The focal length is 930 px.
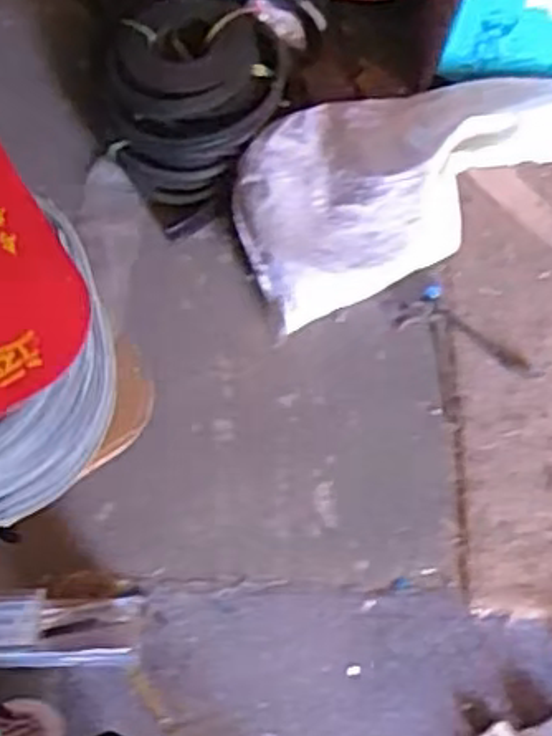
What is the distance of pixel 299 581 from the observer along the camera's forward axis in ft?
4.973

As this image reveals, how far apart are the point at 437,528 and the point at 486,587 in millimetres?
124

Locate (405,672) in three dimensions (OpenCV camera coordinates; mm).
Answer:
(203, 485, 1467)

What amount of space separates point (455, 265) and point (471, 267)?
31 millimetres

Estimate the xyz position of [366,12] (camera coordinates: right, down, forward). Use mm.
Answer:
(176, -713, 1934)

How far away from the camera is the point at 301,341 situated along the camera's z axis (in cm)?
166.6

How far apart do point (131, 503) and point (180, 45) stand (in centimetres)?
86.3

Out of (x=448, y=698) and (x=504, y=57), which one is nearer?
(x=448, y=698)

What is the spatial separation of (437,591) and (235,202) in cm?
77.2

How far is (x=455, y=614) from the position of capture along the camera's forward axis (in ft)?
4.932

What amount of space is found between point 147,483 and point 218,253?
1.522 feet

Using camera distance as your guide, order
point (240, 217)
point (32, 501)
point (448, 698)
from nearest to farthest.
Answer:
point (32, 501) → point (448, 698) → point (240, 217)

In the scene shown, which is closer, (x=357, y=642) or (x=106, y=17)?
(x=357, y=642)

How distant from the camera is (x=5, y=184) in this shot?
0.712m

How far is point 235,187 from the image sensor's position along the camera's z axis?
1725 mm

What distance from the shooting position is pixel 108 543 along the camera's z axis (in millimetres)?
1508

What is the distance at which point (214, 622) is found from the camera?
1469 millimetres

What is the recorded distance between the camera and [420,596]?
4.989ft

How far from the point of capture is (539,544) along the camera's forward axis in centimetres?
157.0

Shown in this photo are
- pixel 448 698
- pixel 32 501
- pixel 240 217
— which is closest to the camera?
pixel 32 501

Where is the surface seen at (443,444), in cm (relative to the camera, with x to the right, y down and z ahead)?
(28.7, 13.5, 163.2)

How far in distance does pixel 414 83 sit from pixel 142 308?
685mm
